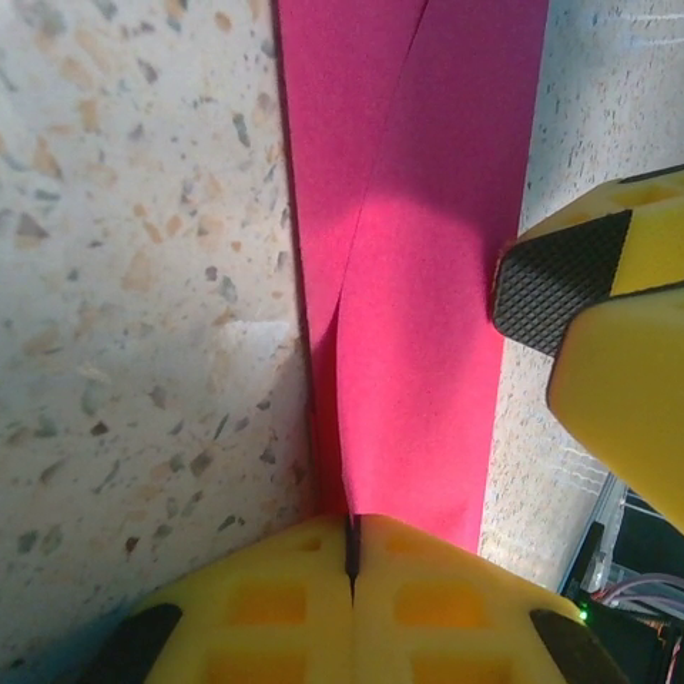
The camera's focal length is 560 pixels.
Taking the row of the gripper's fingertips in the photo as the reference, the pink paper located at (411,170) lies above it.
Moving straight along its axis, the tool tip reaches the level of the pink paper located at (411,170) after 2.3 cm.
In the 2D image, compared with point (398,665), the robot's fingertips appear higher.
